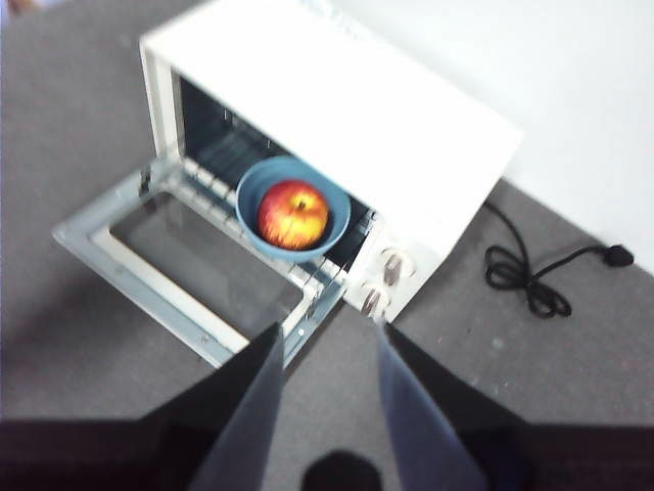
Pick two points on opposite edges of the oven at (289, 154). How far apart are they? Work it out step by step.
True size ≈ 39.9 cm
Edges: (172, 333), (370, 32)
Size in pixels = √((370 − 172)² + (333 − 32)²) = 360 px
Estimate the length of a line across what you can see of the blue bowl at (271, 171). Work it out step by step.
True size ≈ 11.8 cm
Edges: (241, 178), (334, 243)
Size in pixels = √((334 − 241)² + (243 − 178)²) = 113 px
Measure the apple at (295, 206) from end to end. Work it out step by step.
True size ≈ 7.3 cm
Edges: (282, 246), (304, 181)
Size in pixels = √((304 − 282)² + (246 − 181)²) = 69 px
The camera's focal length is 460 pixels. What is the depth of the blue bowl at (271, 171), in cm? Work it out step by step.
Distance = focal length × true size / size in pixels = 460 × 11.8 / 113 = 48.0 cm
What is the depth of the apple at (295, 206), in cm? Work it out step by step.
Distance = focal length × true size / size in pixels = 460 × 7.3 / 69 = 48.7 cm
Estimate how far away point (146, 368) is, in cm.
49.3
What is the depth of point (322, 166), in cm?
41.6
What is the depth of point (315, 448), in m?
0.490
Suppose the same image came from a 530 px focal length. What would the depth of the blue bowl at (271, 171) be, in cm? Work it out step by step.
Distance = focal length × true size / size in pixels = 530 × 11.8 / 113 = 55.3 cm
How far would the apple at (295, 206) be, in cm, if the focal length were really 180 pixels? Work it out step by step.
Distance = focal length × true size / size in pixels = 180 × 7.3 / 69 = 19.0 cm
